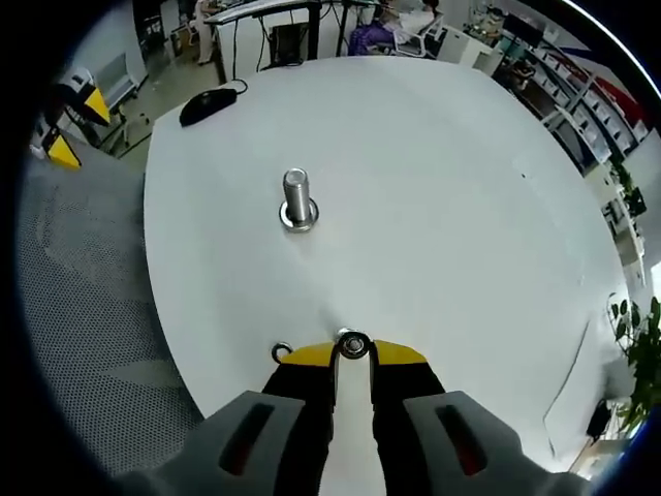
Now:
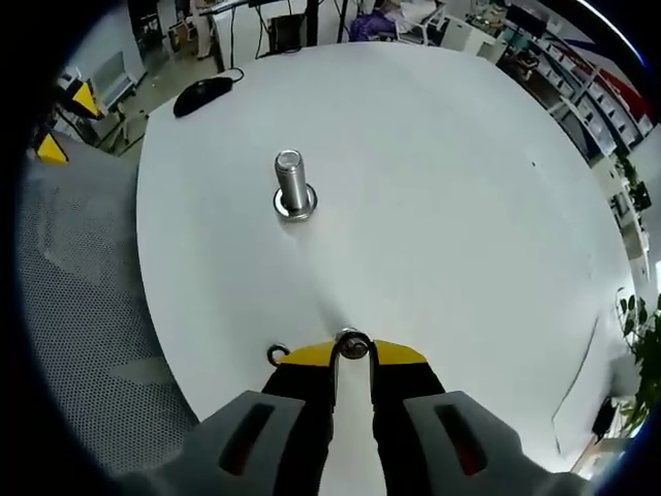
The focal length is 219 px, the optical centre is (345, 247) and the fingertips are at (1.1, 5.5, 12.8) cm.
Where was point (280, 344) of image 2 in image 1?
[283, 343]
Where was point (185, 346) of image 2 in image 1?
[192, 347]
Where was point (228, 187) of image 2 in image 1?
[235, 198]
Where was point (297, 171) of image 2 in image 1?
[303, 187]
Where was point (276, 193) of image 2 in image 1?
[281, 206]
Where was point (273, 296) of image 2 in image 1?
[277, 299]
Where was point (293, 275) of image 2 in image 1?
[296, 281]
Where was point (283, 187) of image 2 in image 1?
[289, 201]
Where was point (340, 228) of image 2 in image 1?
[339, 238]
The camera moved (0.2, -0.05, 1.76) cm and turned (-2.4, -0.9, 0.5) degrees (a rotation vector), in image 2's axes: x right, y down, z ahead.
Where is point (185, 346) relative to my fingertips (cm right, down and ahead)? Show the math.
Same point in image 1: (192, 347)
Lens distortion: too large to triangulate
Estimated depth ≈ 14.1 cm
Right of the camera ≈ -14.3 cm
Down from the camera ≈ 8.9 cm
From the fingertips = (right, down, depth) - fingertips = (-14.3, 8.9, 14.1) - (1.1, 5.5, 12.8) = (-15.4, 3.4, 1.3) cm
Between the fingers? no
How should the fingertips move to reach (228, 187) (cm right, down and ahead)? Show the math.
Same point in image 1: (235, 198)
Lens distortion: too large to triangulate
Estimated depth ≈ 19.7 cm
Right of the camera ≈ -12.1 cm
Down from the camera ≈ -6.2 cm
From the fingertips = (right, down, depth) - fingertips = (-12.1, -6.2, 19.7) - (1.1, 5.5, 12.8) = (-13.2, -11.7, 6.9) cm
Between the fingers? no
